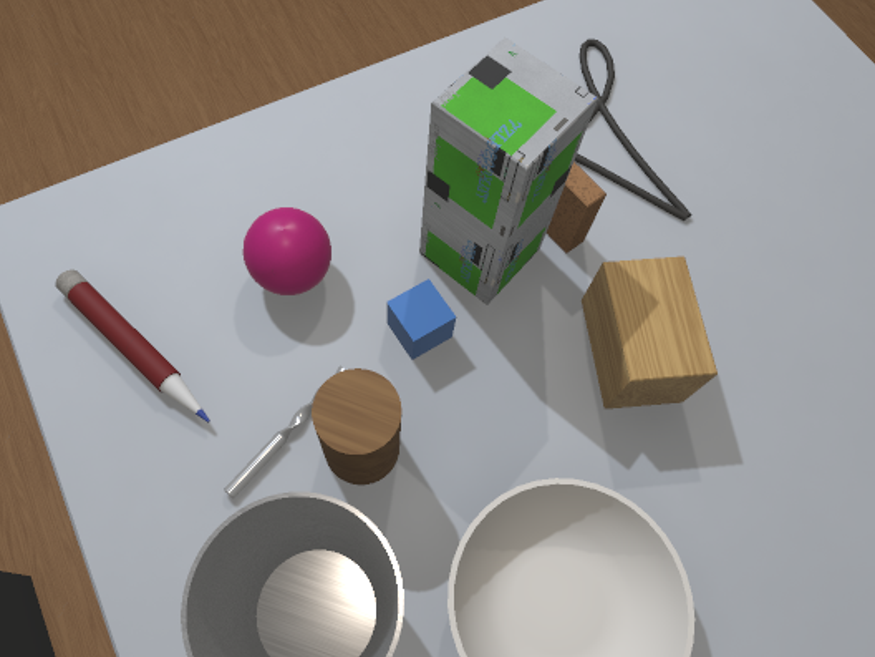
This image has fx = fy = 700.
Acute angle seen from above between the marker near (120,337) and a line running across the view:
42 deg
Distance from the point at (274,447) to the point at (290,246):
0.112 m
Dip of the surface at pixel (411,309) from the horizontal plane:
0 deg
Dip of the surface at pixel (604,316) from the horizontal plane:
90 deg
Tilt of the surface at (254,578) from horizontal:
77 deg
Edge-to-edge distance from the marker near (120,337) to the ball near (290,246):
0.068 m
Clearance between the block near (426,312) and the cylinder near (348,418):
0.039 m
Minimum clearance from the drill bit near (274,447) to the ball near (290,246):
0.048 m
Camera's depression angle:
66 deg
